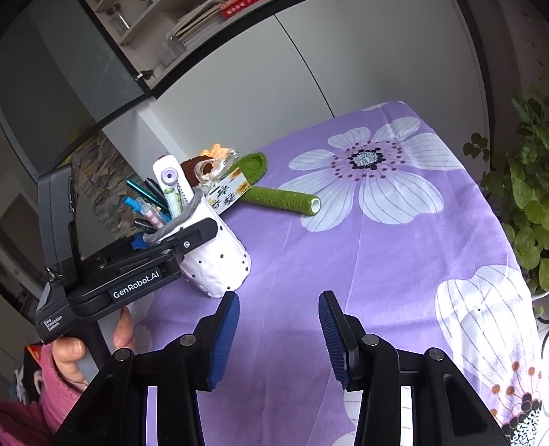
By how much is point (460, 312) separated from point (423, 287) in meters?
0.034

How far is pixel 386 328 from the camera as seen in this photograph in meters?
0.123

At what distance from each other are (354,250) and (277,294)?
7.7 centimetres

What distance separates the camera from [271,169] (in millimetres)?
397

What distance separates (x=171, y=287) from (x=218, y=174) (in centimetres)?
20.9

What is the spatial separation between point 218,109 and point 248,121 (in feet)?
0.352

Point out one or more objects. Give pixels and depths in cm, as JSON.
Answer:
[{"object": "counter", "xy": [411, 243], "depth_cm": 15.8}, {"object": "green knitted roll", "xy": [281, 199], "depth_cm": 26.8}]

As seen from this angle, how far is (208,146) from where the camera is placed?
770 mm

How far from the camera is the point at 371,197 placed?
0.723 feet

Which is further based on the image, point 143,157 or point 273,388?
point 143,157

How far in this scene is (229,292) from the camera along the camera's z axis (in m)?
0.115

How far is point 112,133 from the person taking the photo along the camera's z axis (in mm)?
697

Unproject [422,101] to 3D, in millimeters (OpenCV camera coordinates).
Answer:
(432, -372, 504)

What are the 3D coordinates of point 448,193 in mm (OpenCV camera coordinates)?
(161, -30, 167)

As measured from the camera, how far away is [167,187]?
178mm

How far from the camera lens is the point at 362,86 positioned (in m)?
0.531

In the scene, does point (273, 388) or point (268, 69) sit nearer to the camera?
point (273, 388)
